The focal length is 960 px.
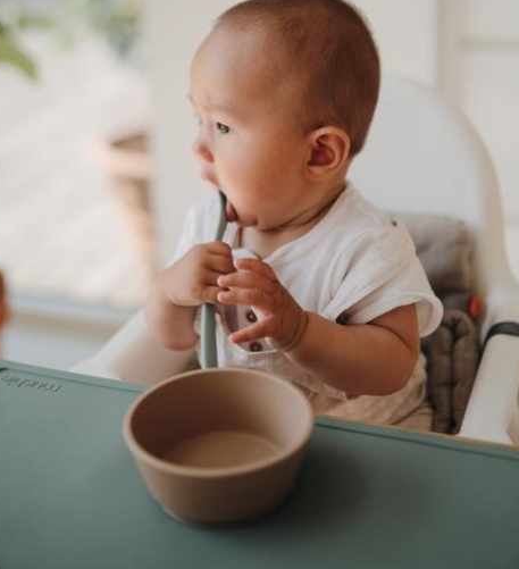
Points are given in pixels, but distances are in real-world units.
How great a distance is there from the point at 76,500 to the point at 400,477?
0.20 meters

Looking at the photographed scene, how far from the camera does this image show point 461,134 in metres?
1.01

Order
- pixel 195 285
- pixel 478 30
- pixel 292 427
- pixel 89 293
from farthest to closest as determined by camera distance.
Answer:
pixel 89 293 > pixel 478 30 > pixel 195 285 > pixel 292 427

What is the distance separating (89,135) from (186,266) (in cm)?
180

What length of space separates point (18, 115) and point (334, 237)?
186 cm

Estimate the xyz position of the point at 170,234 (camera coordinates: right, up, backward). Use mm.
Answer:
(-177, 100, -1914)

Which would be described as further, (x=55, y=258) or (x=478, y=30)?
(x=55, y=258)

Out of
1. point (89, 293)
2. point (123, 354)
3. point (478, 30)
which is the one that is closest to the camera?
point (123, 354)

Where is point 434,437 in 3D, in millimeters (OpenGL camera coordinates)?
(115, -101, -633)

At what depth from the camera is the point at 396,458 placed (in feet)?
2.02

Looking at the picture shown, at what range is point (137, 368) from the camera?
89 centimetres

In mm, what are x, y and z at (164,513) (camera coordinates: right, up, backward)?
(-57, -137, -576)

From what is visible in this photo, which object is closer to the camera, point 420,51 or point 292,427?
point 292,427

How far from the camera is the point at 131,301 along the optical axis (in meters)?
2.20

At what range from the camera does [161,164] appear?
1.83 m

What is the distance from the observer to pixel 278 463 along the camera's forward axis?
535 mm

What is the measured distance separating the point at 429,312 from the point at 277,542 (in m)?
0.33

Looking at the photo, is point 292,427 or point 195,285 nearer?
point 292,427

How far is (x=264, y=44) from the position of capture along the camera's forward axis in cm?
73

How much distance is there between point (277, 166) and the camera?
771mm

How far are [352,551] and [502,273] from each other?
1.78 feet

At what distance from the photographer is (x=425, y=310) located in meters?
0.82

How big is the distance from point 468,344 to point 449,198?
0.59 ft
